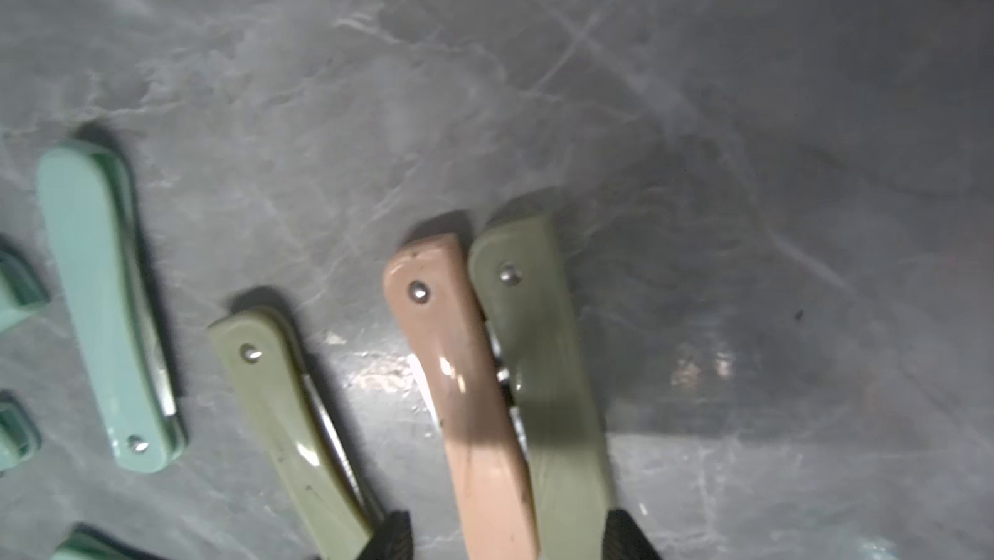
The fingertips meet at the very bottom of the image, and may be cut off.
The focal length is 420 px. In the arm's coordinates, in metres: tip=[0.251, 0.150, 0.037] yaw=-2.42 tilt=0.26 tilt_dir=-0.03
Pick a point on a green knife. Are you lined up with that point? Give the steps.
Green knife: at (515, 260)
Where the gripper would land: (512, 465)
Gap right in the picture: about 0.000 m
Gap up in the picture: about 0.055 m
Picture right, in the arm's axes = (cos(yaw), sin(yaw)) = (cos(-2.42), sin(-2.42)) = (-0.751, -0.661)
Picture up, in the arm's axes = (-sin(yaw), cos(yaw)) = (0.661, -0.751)
Move = gap right * picture right + gap up * picture up = 0.000 * (-0.751, -0.661) + 0.055 * (0.661, -0.751) = (0.036, -0.041) m
New position = tip + move = (0.251, 0.150) + (0.036, -0.041) = (0.287, 0.109) m
Distance to move = sqrt(0.036^2 + (-0.041)^2) = 0.055 m
Lined up (within 0.02 m)? 0.055 >= 0.02, so no
